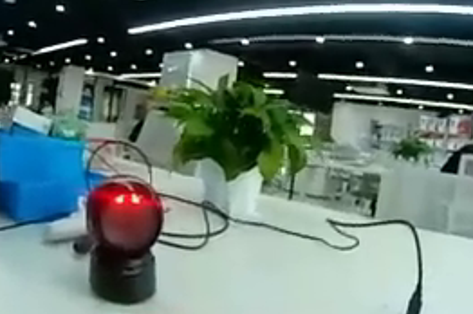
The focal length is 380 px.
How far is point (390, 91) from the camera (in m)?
5.00
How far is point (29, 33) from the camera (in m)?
4.97
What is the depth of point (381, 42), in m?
4.87
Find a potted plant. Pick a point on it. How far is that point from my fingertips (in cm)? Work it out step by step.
Where the fingertips would meet: at (315, 310), depth ~ 12.8 cm
Potted plant: at (239, 134), depth ~ 82.0 cm
Forward = object depth - fingertip depth = 82.0 - 12.8 = 69.2 cm
Right of the fingertips ~ -10.8 cm
Down from the fingertips ~ -10.0 cm
Straight-line distance = sqrt(forward**2 + right**2 + down**2) = sqrt(69.2**2 + (-10.8)**2 + (-10.0)**2) = 70.7 cm
